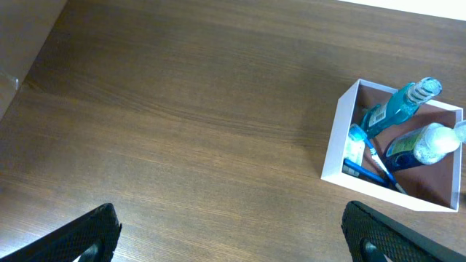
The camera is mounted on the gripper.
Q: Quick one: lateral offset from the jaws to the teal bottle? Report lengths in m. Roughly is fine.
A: 0.27 m right
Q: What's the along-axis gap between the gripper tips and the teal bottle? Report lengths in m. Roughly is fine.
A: About 0.31 m
